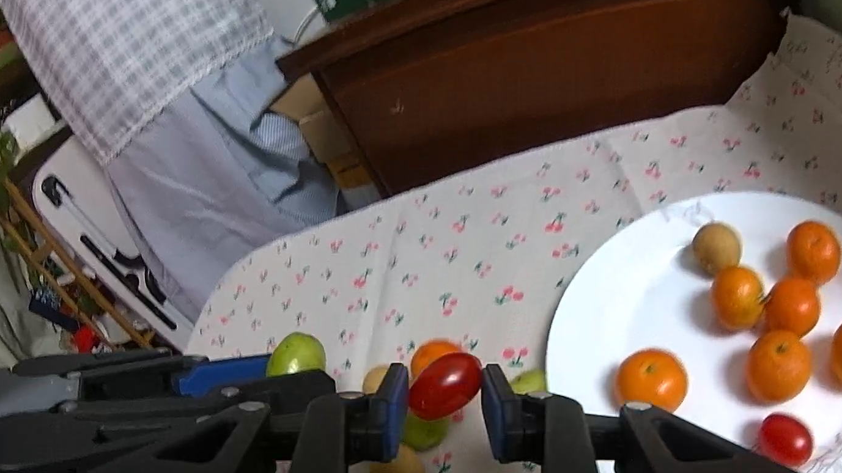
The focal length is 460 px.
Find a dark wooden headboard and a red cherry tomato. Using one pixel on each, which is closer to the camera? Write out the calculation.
Dark wooden headboard: at (592, 29), depth ≈ 32.5 cm
Red cherry tomato: at (449, 382), depth ≈ 14.1 cm
Compare the depths: 14.1 < 32.5
Closer: red cherry tomato
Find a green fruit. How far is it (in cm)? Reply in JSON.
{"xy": [300, 352], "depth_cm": 18.7}
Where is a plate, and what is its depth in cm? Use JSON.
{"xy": [639, 291], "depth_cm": 23.5}
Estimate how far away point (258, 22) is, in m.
0.624
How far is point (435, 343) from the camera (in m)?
0.241
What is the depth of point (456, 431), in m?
0.228
